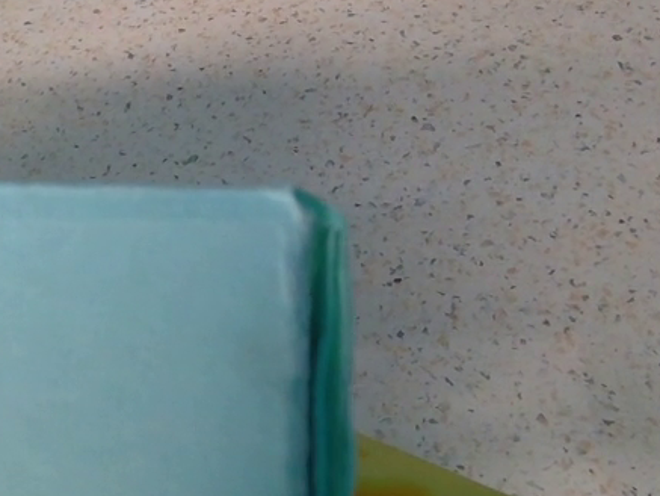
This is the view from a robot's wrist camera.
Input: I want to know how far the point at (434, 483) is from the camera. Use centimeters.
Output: about 7.3 centimeters
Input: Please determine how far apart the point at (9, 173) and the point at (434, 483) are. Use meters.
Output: about 0.253 meters
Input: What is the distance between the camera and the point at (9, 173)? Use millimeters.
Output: about 259 millimeters
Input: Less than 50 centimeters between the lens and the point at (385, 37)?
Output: yes
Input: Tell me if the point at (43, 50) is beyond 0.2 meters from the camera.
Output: yes
